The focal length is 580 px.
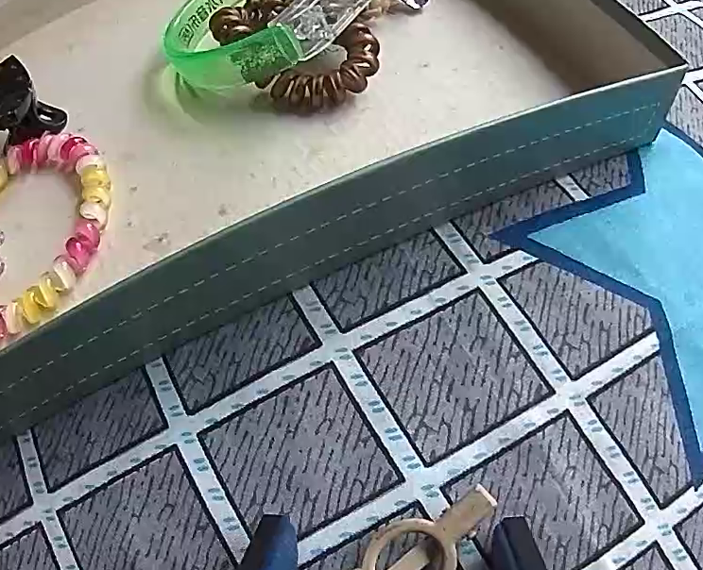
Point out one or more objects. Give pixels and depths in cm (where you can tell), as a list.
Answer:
- teal tray [199, 295]: 13.3 cm
- brown coil tie [322, 78]
- green bangle [275, 12]
- pink-yellow coil tie [48, 239]

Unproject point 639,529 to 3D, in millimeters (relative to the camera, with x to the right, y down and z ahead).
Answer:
(68, 56, 116)

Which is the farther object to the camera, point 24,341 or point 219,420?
point 219,420

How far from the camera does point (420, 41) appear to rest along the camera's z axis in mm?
201

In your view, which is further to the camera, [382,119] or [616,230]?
[382,119]

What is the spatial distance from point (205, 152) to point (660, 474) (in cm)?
15.9

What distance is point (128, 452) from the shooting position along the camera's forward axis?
13.3 centimetres

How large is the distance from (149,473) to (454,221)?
0.347 feet

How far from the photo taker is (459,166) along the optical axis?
0.14 metres

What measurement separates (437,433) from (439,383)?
1.3 cm

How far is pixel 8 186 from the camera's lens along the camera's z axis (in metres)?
0.18

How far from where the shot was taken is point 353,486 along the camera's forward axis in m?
0.13

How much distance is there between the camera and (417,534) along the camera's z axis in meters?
0.12

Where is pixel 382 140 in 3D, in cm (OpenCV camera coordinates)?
(0.9, -4.5, 17.6)

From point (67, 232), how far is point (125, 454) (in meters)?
0.07

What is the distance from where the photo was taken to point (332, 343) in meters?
0.14

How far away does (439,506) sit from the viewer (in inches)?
4.86

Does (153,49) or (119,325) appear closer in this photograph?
(119,325)
